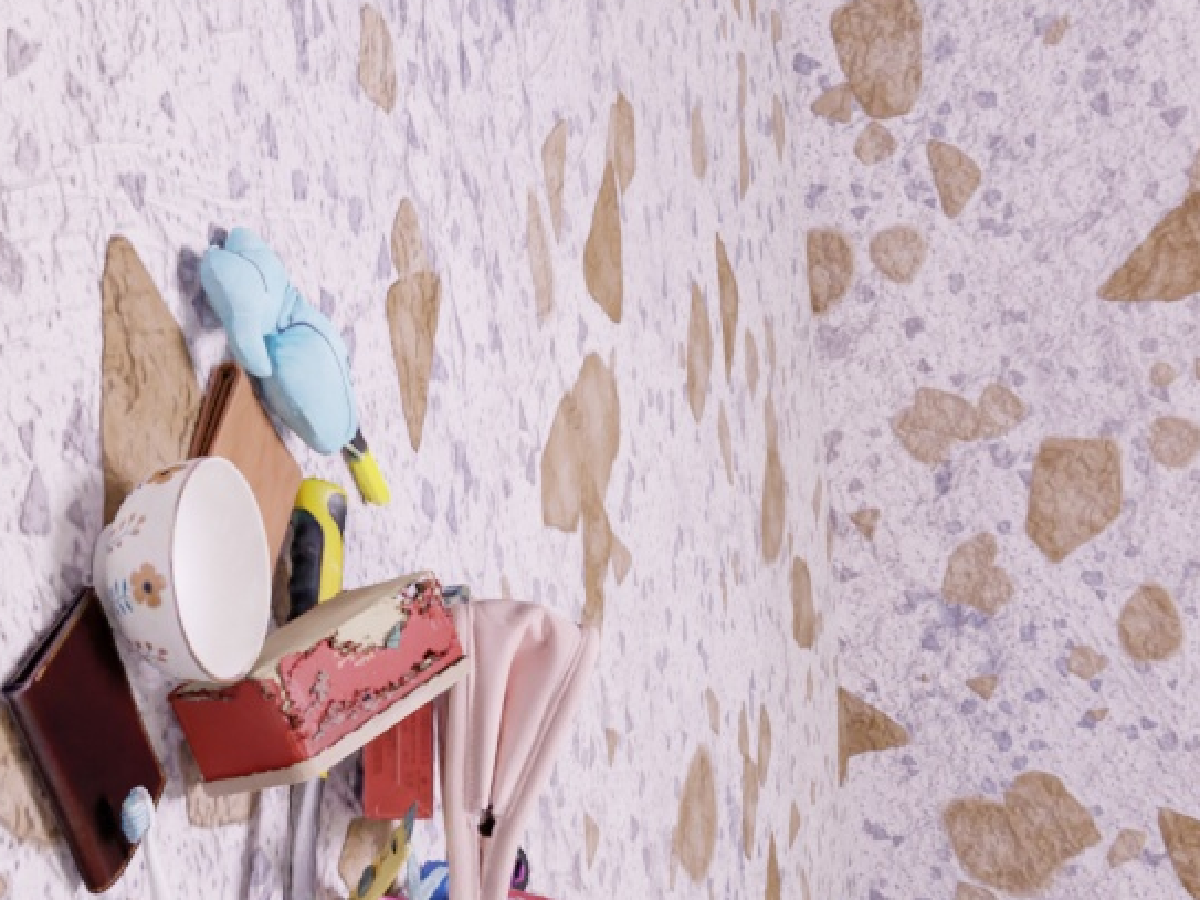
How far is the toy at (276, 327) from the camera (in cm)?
117.0
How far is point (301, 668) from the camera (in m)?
1.069
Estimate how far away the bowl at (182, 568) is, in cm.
102.0
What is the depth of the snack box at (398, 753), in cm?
127.6
